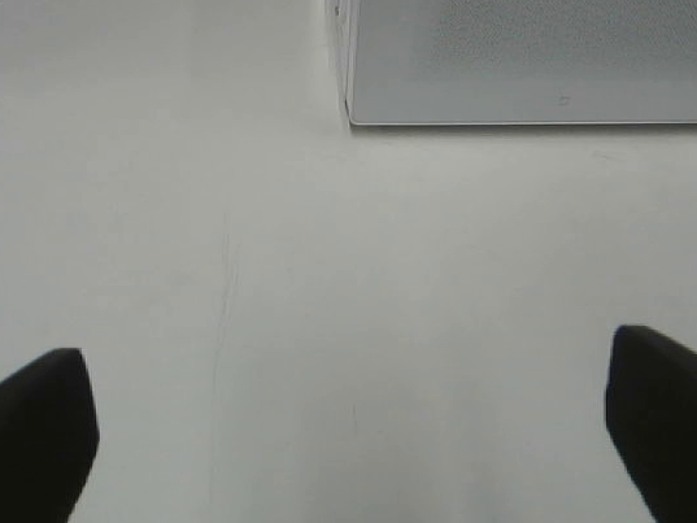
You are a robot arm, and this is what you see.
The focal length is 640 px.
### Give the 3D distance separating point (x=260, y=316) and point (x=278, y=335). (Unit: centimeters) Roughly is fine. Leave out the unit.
2

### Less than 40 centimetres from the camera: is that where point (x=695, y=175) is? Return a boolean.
False

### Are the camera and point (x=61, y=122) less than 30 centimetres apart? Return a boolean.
False

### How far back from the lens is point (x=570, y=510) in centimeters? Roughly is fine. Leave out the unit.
36

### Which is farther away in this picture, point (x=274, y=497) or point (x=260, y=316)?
point (x=260, y=316)

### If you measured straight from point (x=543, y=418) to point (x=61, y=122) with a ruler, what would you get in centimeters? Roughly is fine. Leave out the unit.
45

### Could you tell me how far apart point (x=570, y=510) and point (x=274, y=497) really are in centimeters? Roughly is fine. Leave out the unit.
16

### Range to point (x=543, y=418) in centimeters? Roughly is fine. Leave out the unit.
40

